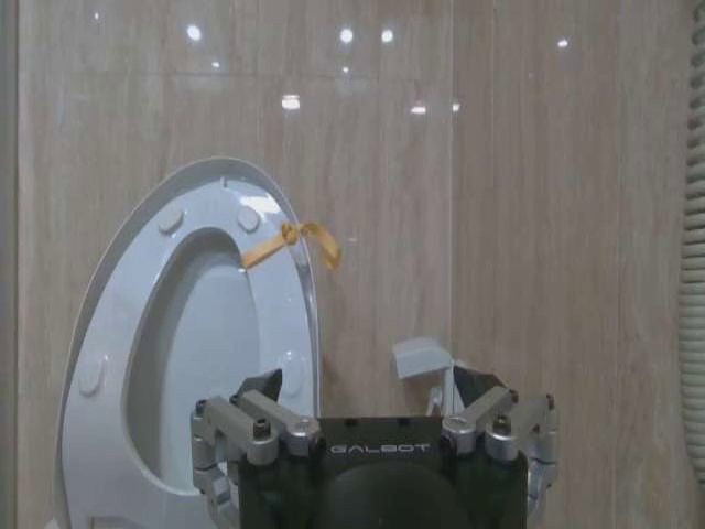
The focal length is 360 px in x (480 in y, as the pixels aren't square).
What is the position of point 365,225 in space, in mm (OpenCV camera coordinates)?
(26, -79, 847)

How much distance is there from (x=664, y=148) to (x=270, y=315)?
47.1cm

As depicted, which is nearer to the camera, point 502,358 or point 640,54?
point 640,54

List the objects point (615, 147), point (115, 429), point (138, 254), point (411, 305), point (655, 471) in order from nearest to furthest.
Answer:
point (655, 471)
point (615, 147)
point (115, 429)
point (138, 254)
point (411, 305)

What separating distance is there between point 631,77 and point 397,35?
0.664 meters

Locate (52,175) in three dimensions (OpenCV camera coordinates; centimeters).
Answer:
(-71.9, -16.7, 84.1)

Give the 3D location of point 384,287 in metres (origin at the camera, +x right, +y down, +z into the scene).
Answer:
(0.072, 0.030, 0.834)

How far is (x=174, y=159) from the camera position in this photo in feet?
2.800

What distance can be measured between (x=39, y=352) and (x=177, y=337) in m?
0.465

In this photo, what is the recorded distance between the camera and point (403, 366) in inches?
27.36

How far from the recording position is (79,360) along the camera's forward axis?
53.2cm

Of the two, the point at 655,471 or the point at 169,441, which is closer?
the point at 655,471

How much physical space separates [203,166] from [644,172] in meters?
0.631

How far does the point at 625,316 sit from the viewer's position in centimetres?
29.6

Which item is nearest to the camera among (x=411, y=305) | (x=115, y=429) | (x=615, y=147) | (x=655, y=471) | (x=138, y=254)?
(x=655, y=471)

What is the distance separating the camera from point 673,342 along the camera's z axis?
25.0 cm

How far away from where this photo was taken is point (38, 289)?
0.815m

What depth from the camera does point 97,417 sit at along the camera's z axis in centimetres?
51.2

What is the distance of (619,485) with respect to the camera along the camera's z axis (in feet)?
0.973

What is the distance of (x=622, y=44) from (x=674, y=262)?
0.511ft

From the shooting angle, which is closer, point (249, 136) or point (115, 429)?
point (115, 429)

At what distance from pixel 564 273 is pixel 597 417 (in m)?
0.116

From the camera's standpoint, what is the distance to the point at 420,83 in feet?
2.840
